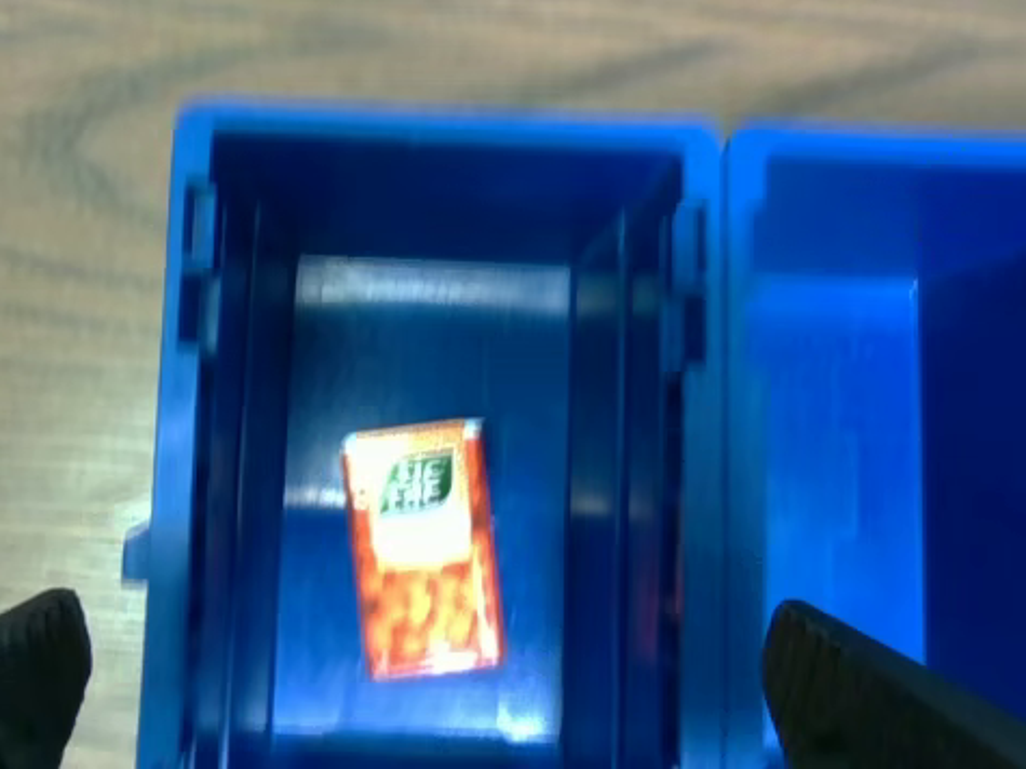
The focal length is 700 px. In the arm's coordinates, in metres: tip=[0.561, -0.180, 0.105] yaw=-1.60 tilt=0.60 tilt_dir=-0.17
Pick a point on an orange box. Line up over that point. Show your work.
Orange box: pixel (424, 547)
Where the gripper would land: (400, 566)
Error right in the picture ~ 0.005 m
Error up in the picture ~ 0.004 m
Picture right, in the arm's axes = (cos(yaw), sin(yaw)) = (cos(-1.60), sin(-1.60)) = (-0.029, -1.000)
Picture up, in the arm's axes = (-sin(yaw), cos(yaw)) = (1.000, -0.029)
Move = error right * picture right + error up * picture up = 0.005 * (-0.029, -1.000) + 0.004 * (1.000, -0.029) = (0.004, -0.005) m
Goal = tip + move = (0.561, -0.180) + (0.004, -0.005) = (0.565, -0.185) m
Length of the move = sqrt(0.004**2 + (-0.005)**2) = 0.006 m
Lined up to begin with (within 0.02 m)? 0.006 < 0.02, so yes
